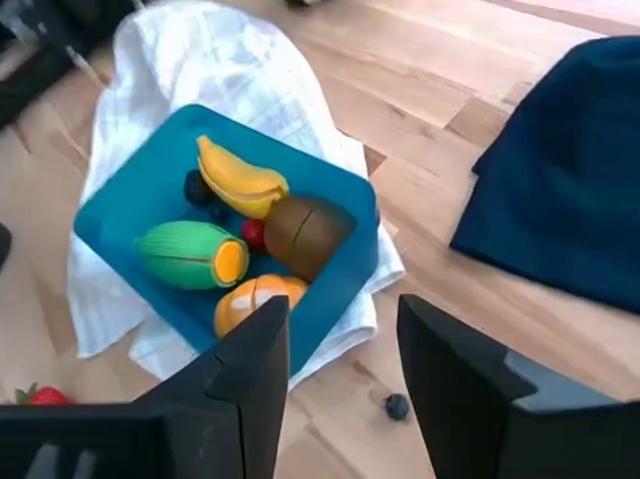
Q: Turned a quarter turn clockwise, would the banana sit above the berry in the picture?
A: yes
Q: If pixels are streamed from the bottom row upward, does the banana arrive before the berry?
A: no
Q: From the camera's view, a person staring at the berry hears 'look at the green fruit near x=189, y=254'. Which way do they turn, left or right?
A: left
